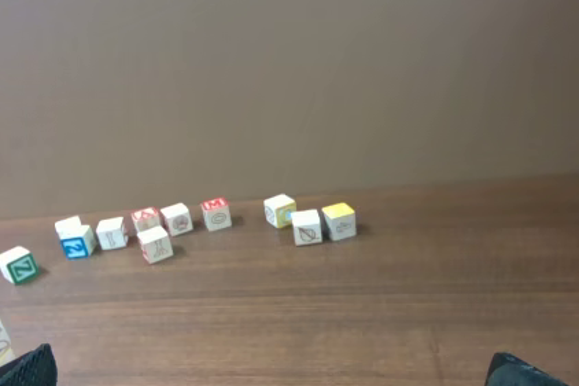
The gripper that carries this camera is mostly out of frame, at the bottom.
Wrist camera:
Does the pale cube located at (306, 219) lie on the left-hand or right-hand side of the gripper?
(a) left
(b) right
b

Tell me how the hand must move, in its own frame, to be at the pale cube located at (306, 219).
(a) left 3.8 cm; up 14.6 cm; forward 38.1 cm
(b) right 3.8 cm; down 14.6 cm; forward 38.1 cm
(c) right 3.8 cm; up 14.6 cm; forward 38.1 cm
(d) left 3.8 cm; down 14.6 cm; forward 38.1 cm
b

